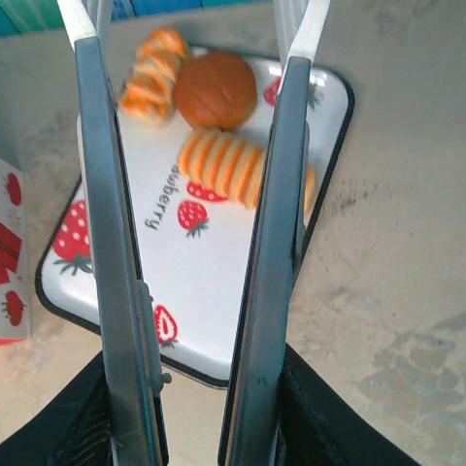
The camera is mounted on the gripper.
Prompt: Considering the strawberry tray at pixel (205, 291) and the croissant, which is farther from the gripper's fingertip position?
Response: The croissant

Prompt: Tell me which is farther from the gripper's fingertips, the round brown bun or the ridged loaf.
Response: The round brown bun

